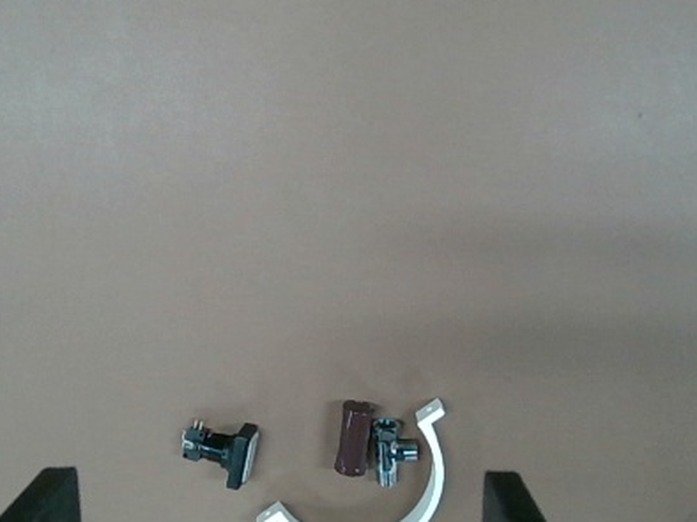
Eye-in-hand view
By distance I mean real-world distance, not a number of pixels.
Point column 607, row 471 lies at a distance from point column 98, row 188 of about 53.1 cm.
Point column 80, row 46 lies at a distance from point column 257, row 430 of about 36.8 cm.
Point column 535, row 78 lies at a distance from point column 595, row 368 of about 26.6 cm.
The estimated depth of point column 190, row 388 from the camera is 61.6 cm.
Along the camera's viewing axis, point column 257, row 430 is 62.0 cm out.
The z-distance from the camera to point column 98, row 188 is 58.4 cm.
